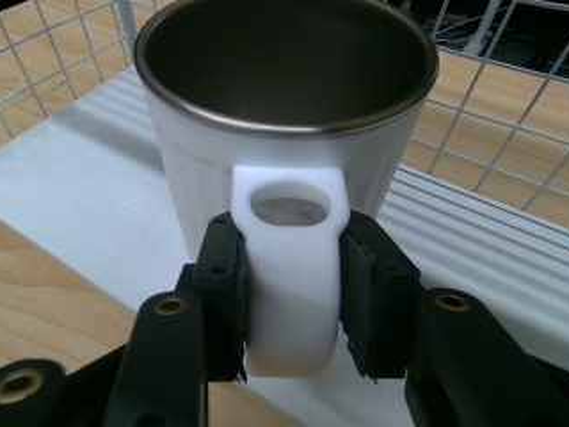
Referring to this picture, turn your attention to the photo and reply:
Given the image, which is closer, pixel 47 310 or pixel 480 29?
pixel 47 310

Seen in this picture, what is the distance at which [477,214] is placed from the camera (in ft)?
0.710

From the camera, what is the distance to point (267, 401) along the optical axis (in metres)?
0.147

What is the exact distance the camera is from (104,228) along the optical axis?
0.190 metres

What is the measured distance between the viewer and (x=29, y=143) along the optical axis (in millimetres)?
229

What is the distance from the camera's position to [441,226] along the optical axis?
208mm

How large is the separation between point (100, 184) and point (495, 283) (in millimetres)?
209

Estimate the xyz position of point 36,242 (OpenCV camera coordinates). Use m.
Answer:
(-0.122, 0.014, 0.182)

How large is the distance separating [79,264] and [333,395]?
12.7 centimetres

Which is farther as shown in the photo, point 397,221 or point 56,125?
point 56,125

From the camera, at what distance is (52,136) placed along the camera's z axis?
23.5cm

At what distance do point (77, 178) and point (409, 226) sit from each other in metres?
0.185

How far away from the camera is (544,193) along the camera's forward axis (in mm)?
249

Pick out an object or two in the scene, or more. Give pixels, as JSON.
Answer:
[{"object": "white mug", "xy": [281, 114]}]

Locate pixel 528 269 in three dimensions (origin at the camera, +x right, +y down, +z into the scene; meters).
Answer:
(0.118, 0.027, 0.195)

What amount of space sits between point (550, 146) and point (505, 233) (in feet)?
0.377

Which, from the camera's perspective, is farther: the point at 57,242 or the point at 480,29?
the point at 480,29

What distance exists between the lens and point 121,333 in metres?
0.173
